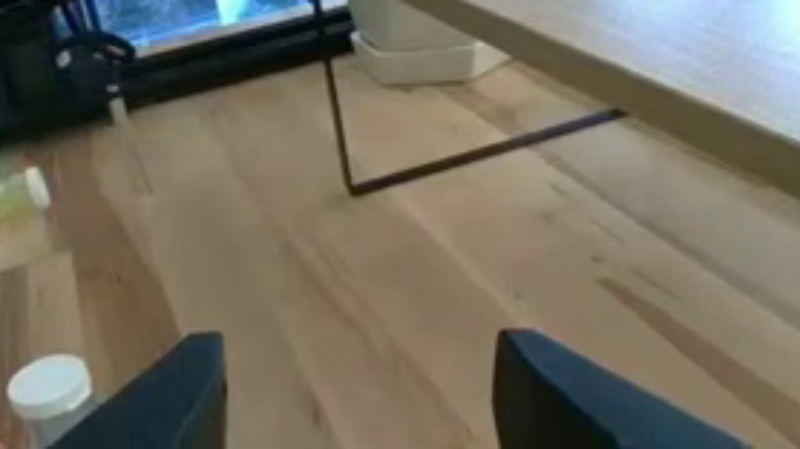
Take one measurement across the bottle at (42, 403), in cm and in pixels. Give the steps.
Actual span ≈ 2.4 cm
Opposite edges: (16, 413), (90, 388)
Span in the image = √((90 − 16)² + (413 − 388)²) = 78 px
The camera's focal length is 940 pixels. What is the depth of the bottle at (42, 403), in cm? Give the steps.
Distance = focal length × actual span ÷ span in the image = 940 × 2.4 ÷ 78 = 28.9 cm
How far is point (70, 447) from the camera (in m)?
0.076
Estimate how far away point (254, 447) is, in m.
0.352
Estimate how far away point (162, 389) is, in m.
0.088
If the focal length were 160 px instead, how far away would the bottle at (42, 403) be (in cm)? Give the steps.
Distance = focal length × actual span ÷ span in the image = 160 × 2.4 ÷ 78 = 4.9 cm
